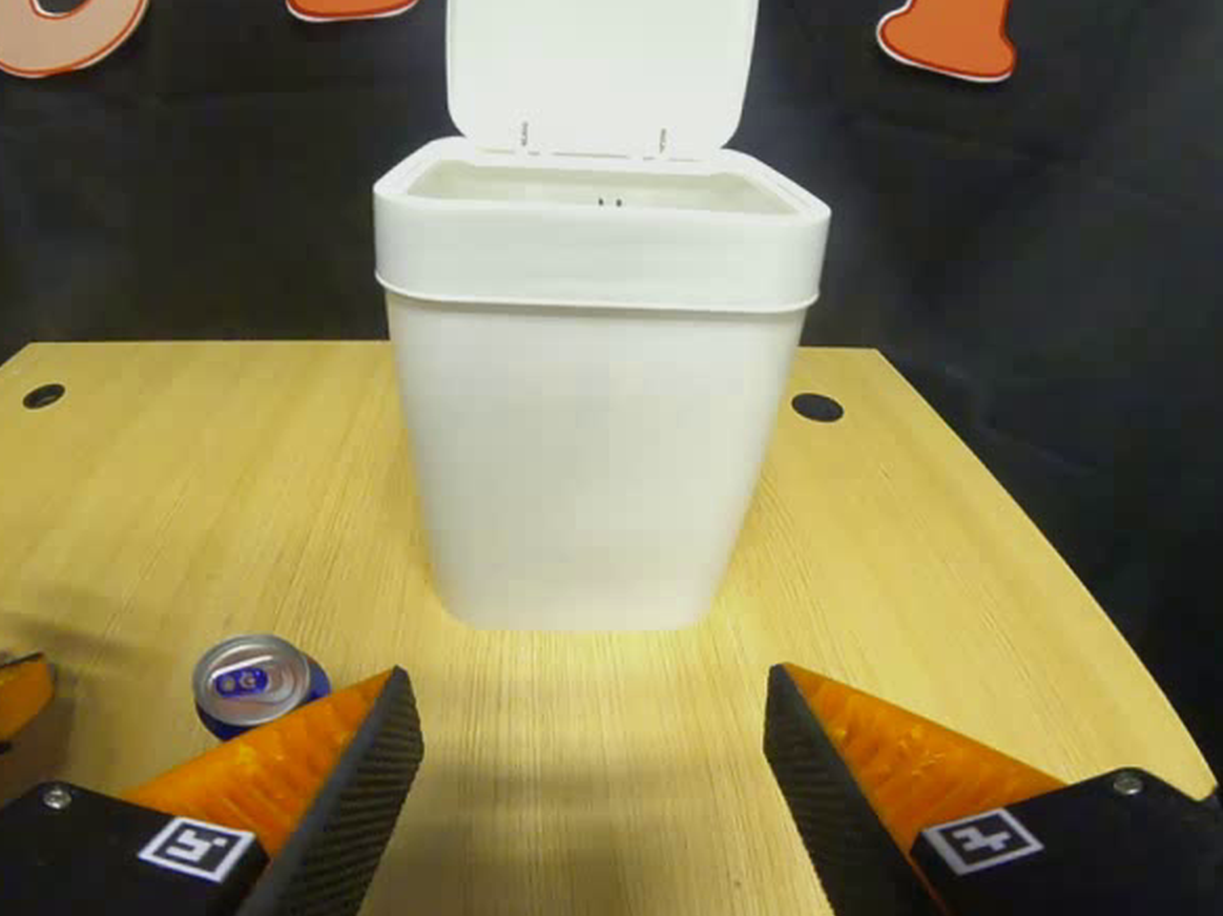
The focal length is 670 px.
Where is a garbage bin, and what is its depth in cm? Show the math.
Pixel: (593, 442)
Edge pixels: (377, 264), (822, 264)
Apparent size = 822 - 377 = 445 px
Real size ~ 18.0 cm
Depth = focal length * real size / apparent size = 670 * 18.0 / 445 = 27.1 cm
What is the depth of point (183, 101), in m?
0.466
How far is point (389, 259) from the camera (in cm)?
25.7
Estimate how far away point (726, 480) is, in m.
0.320
